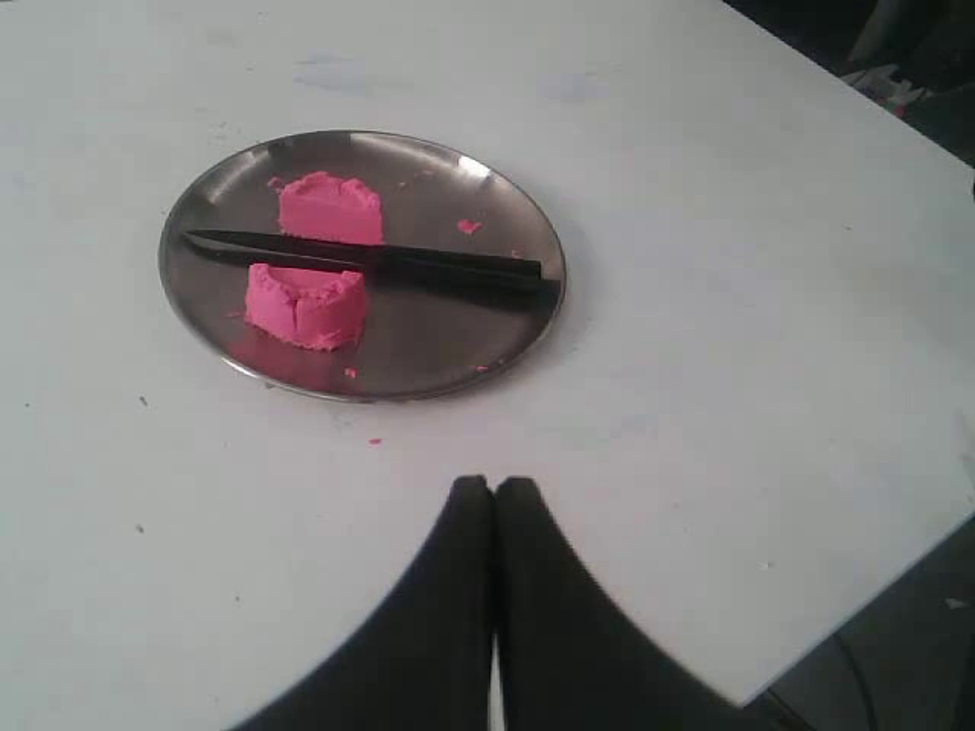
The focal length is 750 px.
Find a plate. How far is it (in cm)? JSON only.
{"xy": [428, 343], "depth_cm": 46.8}
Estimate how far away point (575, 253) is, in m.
0.556
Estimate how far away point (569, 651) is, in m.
0.071
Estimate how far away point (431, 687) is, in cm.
6.4
